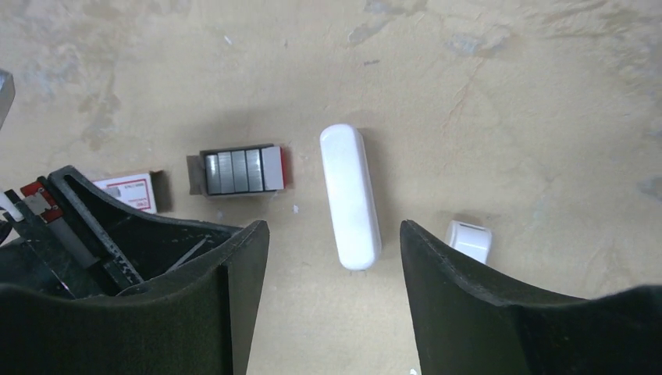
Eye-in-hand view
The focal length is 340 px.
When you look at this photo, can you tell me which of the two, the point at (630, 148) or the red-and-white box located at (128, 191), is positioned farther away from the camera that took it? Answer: red-and-white box located at (128, 191)
